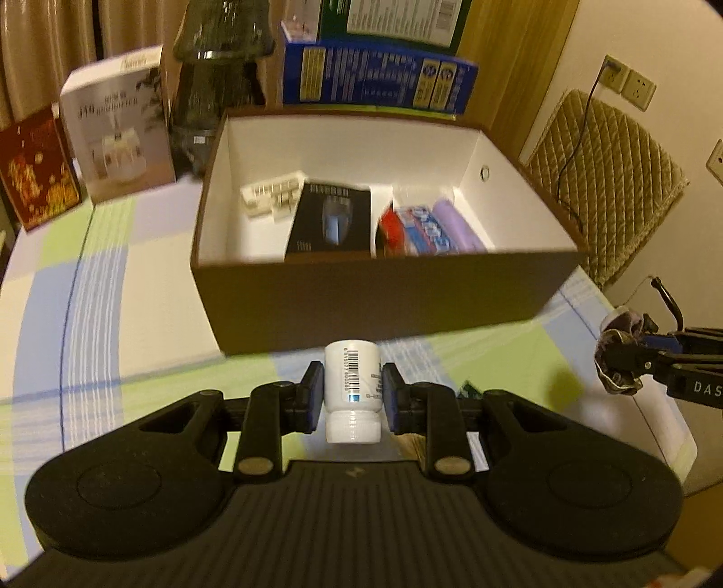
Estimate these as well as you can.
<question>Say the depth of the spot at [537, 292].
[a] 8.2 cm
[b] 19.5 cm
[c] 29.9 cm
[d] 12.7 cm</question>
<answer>[c] 29.9 cm</answer>
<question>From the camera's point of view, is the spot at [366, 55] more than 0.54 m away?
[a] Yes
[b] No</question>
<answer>[b] No</answer>
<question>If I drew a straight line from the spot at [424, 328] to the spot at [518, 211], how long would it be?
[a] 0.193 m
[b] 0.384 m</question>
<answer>[a] 0.193 m</answer>
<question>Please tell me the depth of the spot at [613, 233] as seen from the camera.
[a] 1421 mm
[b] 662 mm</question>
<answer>[b] 662 mm</answer>
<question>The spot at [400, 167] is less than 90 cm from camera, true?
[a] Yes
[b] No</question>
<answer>[a] Yes</answer>
